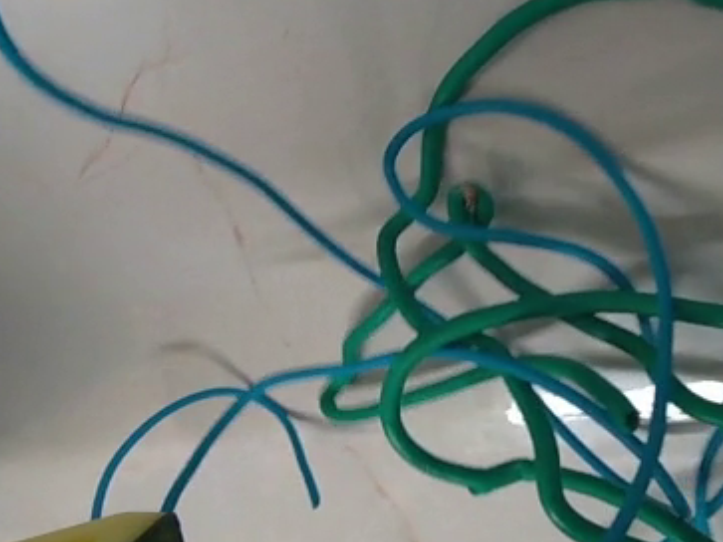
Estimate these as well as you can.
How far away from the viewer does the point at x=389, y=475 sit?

0.153 meters

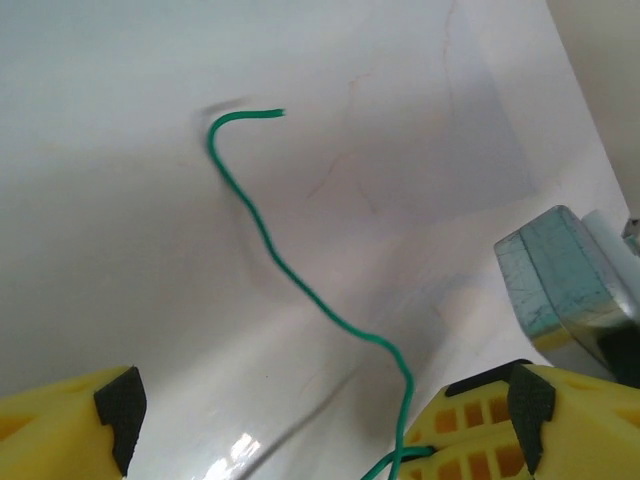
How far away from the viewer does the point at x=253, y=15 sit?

0.194 meters

